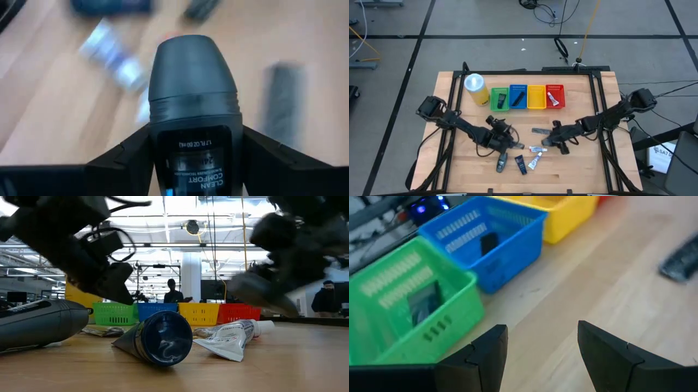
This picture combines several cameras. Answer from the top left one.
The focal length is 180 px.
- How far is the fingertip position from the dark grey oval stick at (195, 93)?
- about 4.1 cm
